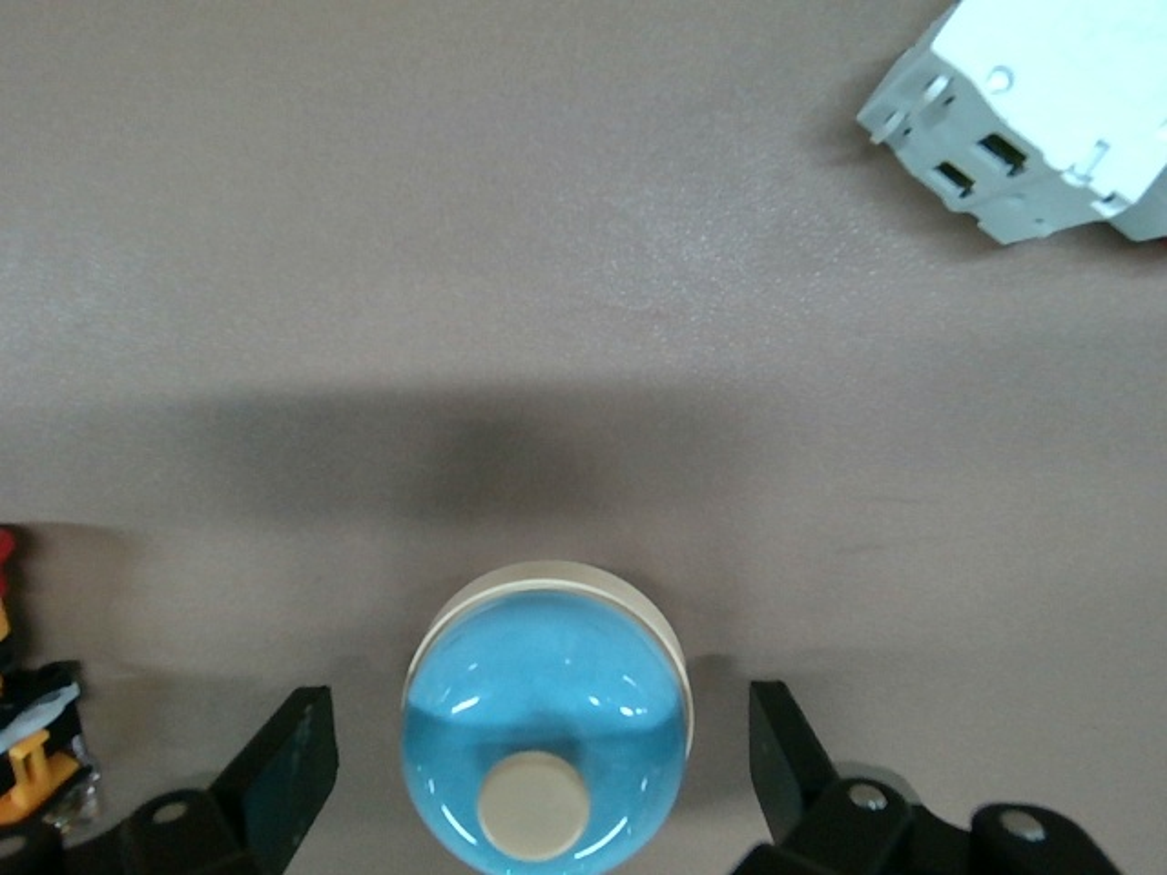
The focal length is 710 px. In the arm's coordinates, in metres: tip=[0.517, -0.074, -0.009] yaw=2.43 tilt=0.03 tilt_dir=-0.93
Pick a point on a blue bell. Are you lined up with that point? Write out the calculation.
Blue bell: at (547, 711)
Where the gripper would land: (541, 697)
Offset right in the picture ≈ 0.005 m
Offset up in the picture ≈ 0.016 m
Picture right, in the arm's axes = (cos(yaw), sin(yaw)) = (cos(2.43), sin(2.43)) = (-0.757, 0.653)
Picture up, in the arm's axes = (-sin(yaw), cos(yaw)) = (-0.653, -0.757)
Move = offset right × picture right + offset up × picture up = 0.005 × (-0.757, 0.653) + 0.016 × (-0.653, -0.757) = (-0.014, -0.009) m
Goal = tip + move = (0.517, -0.074) + (-0.014, -0.009) = (0.503, -0.083) m
Distance to move = √((-0.014)² + (-0.009)²) = 0.017 m
Lined up (within 0.02 m)? 0.017 < 0.02, so yes
